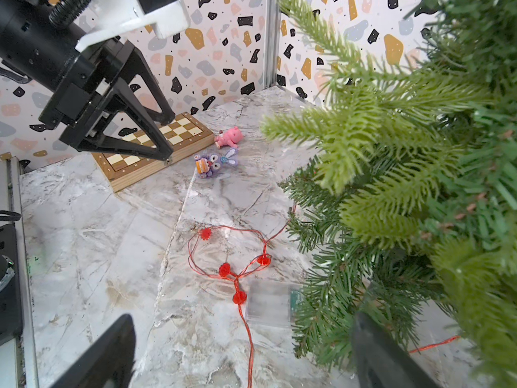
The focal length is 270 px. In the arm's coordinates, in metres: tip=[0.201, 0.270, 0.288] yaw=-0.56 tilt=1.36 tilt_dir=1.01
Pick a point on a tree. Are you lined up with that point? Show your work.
Tree: pixel (462, 194)
Where the gripper would land, going straight down: below the picture
Offset right in the picture ~ 0.098 m
Offset up in the picture ~ 0.049 m
Picture right, in the arm's axes = (cos(yaw), sin(yaw)) = (cos(-0.56), sin(-0.56)) = (0.847, -0.531)
Picture up, in the arm's axes = (-sin(yaw), cos(yaw)) = (0.531, 0.847)
Move = offset right * picture right + offset up * picture up = 0.098 * (0.847, -0.531) + 0.049 * (0.531, 0.847) = (0.109, -0.011) m
New position = tip + move = (0.201, 0.270) + (0.109, -0.011) = (0.310, 0.259) m
Distance to move = sqrt(0.109**2 + (-0.011)**2) = 0.110 m
Lined up (within 0.02 m)? 0.110 >= 0.02, so no
